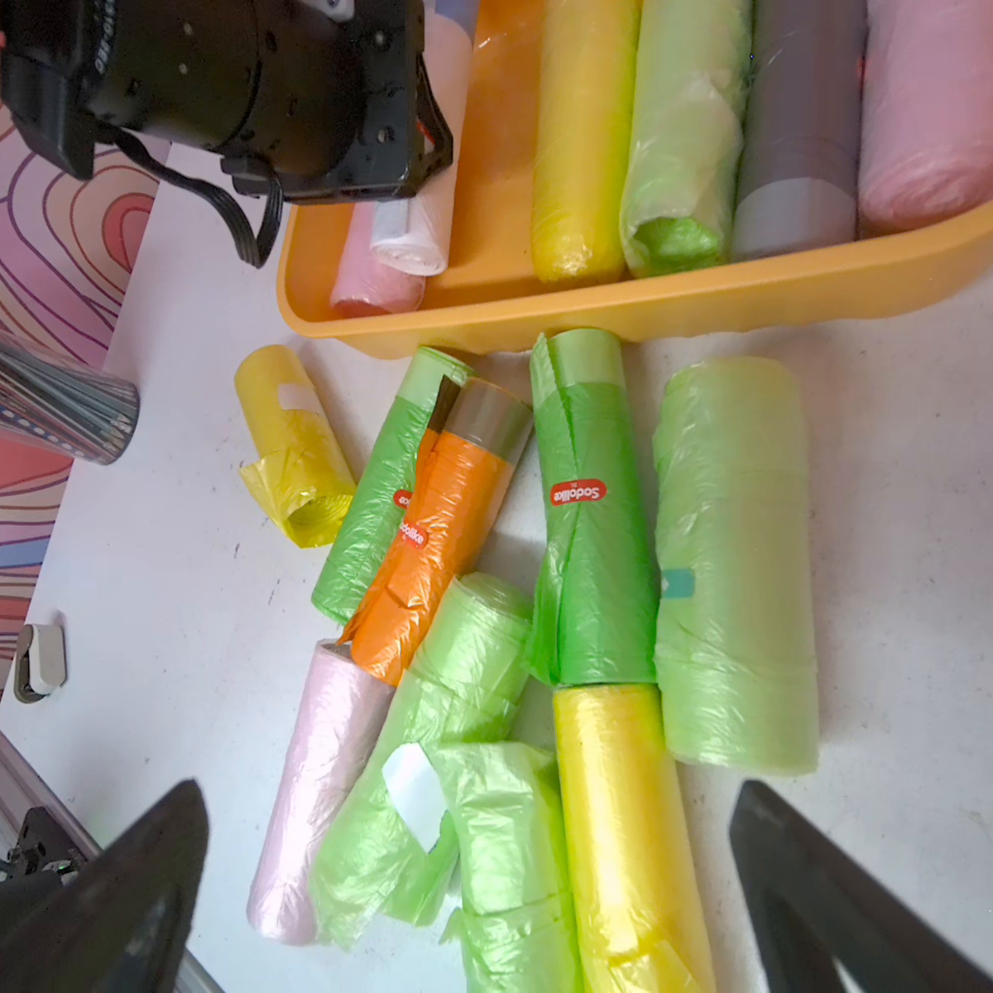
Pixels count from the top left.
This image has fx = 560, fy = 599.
Suppose a sound pulse were emitted from the camera. Which would it hit later, the pink roll located at <342, 715> or the green roll located at <734, 650>?
1) the green roll
2) the pink roll
2)
Suppose the picture is spun 180°: on which side of the pink roll located at <342, 715> does the green roll located at <734, 650> land, left or right?
1) left
2) right
1)
If someone said the green roll located at <734, 650> is to the right of the pink roll located at <342, 715> in this photo, would they be wrong?
1) no
2) yes
1)
If the yellow roll located at <640, 912> slid a bit rightward in the camera's view, would the room between it and the gripper become smaller or larger?
1) smaller
2) larger
2)
